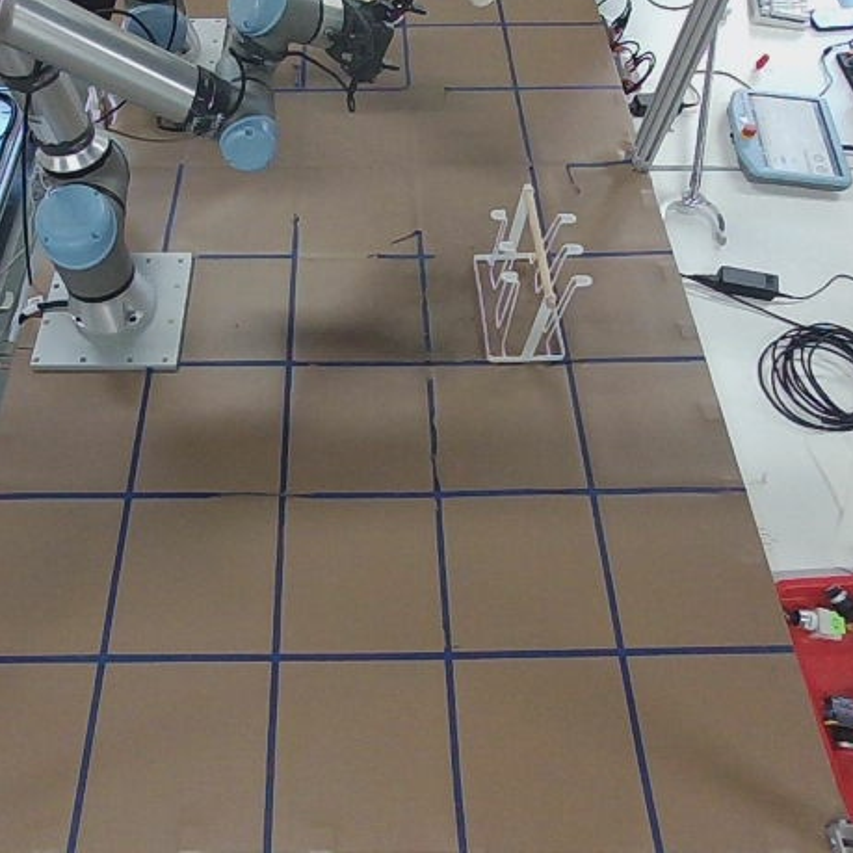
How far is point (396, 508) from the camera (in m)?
1.052
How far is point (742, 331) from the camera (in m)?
1.299
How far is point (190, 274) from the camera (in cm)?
127.0
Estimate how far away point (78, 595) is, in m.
0.990
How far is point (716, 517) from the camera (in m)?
1.031
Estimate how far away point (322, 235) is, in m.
1.323
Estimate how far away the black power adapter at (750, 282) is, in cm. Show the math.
Edges: (719, 279), (780, 286)
Actual span: about 11.4 cm
Span in the image = sqrt((780 - 719)^2 + (286 - 279)^2) = 61 px
Focal length: about 690 px
Distance = focal length * actual span / span in the image = 690 * 11.4 / 61 = 129.0 cm
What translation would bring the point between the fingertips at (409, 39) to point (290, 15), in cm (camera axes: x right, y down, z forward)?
-17.3, 7.1, -19.7
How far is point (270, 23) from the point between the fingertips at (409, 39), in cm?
29.8
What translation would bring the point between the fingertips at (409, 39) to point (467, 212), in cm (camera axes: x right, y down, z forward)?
13.4, 21.1, 25.0
